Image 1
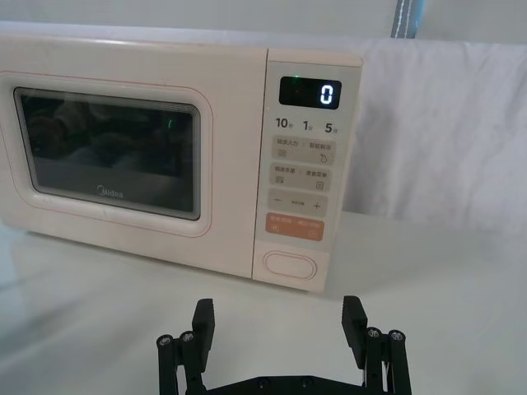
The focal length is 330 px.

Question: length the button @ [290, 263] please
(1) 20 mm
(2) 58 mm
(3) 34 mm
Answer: 2

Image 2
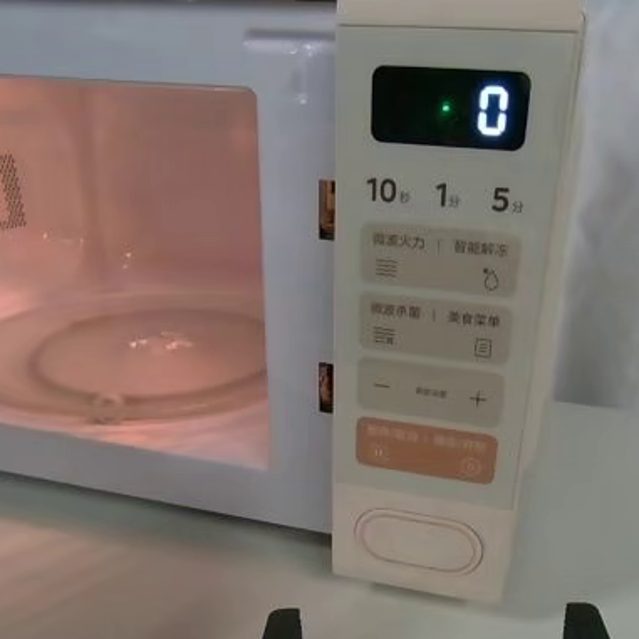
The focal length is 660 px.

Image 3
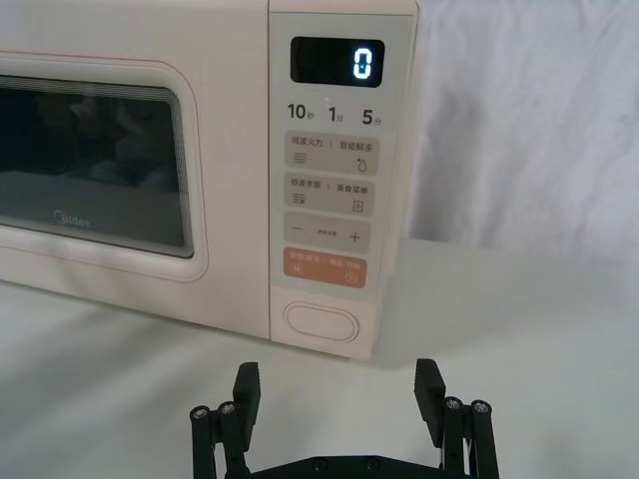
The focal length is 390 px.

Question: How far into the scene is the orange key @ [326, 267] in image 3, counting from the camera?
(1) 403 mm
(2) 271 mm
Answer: 2

